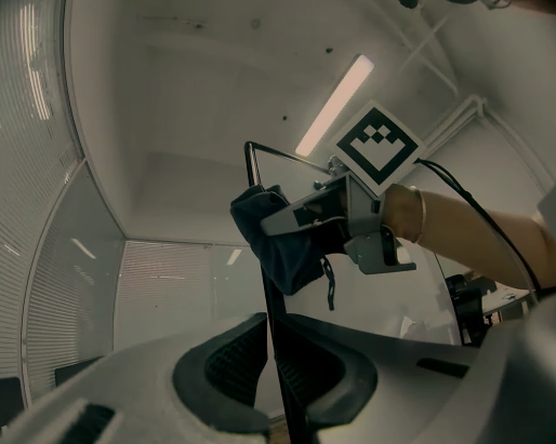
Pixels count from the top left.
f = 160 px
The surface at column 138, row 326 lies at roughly 1.18 m from the camera.
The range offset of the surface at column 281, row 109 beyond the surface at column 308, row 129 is 0.48 m.
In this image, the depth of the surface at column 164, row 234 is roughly 1.84 m.
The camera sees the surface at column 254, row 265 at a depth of 2.23 m.
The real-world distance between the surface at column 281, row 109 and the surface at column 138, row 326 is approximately 3.19 m.
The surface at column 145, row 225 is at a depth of 1.77 m.
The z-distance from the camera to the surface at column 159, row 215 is 1.92 m.
